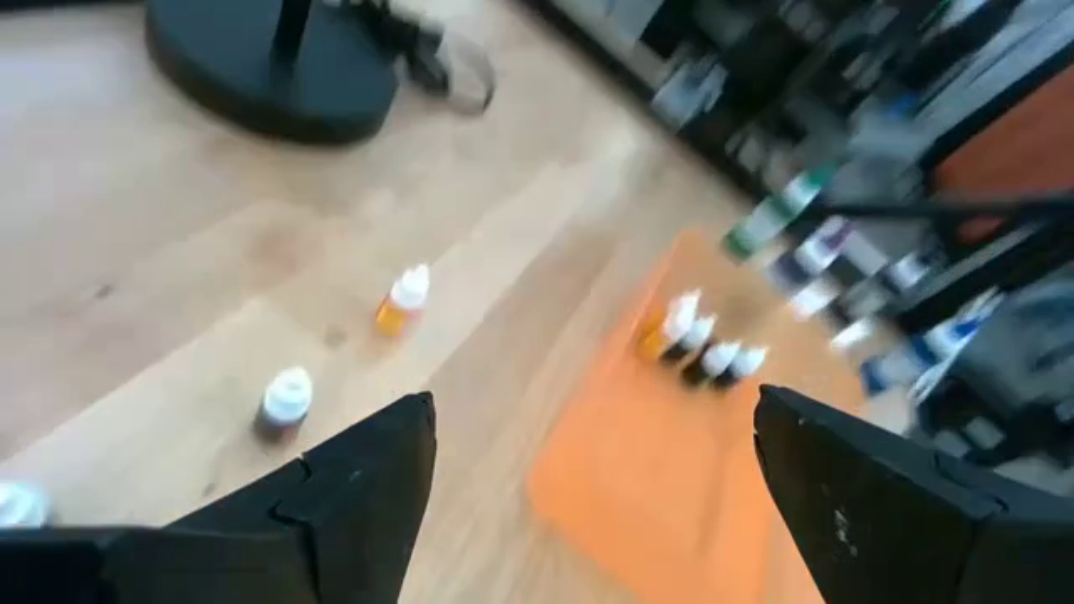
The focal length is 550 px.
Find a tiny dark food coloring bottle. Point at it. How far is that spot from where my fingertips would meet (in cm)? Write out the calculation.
Where the fingertips would meet: at (591, 402), depth ≈ 11.0 cm
Tiny dark food coloring bottle: at (710, 363), depth ≈ 40.7 cm
Ahead = object depth - fingertip depth = 40.7 - 11.0 = 29.7 cm
Right of the fingertips ≈ 11.7 cm
Down from the fingertips ≈ 2.3 cm
Distance = sqrt(ahead^2 + right^2 + down^2) = sqrt(29.7^2 + 11.7^2 + 2.3^2) = 32.0 cm
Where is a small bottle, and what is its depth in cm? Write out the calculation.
Pixel: (405, 301)
Edge pixels: (384, 333), (427, 266)
Span in pixels = sqrt((427 - 384)^2 + (333 - 266)^2) = 80 px
True span ≈ 4.4 cm
Depth = focal length * true span / span in pixels = 550 * 4.4 / 80 = 30.2 cm
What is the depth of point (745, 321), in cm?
46.6
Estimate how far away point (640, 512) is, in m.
0.32
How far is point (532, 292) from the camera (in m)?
0.38
